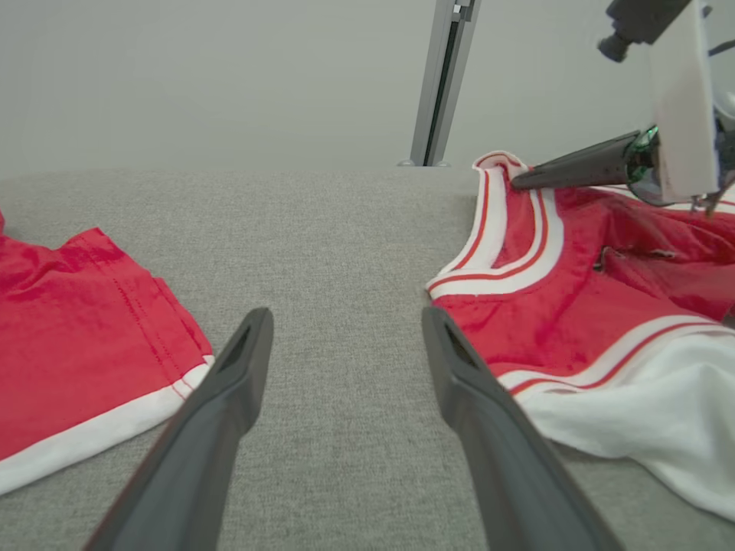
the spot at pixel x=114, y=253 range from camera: 218 mm
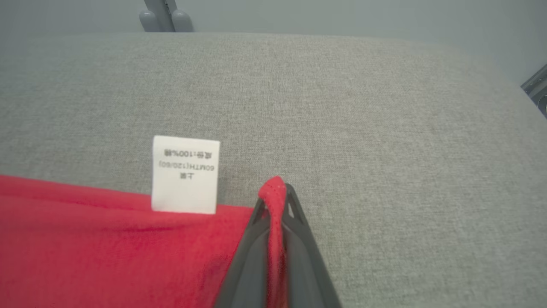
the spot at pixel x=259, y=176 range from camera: 119 mm
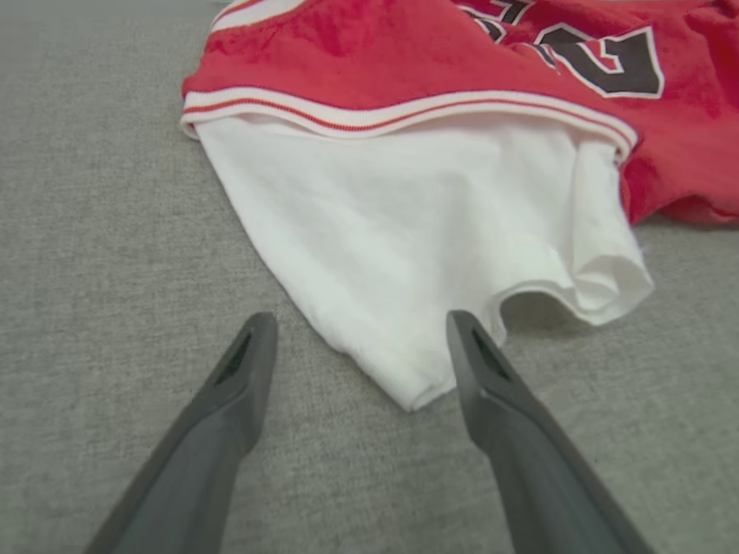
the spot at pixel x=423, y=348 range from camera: 111 mm
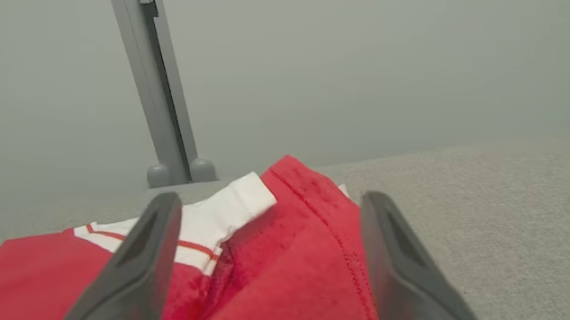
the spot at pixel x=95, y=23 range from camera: 604 mm
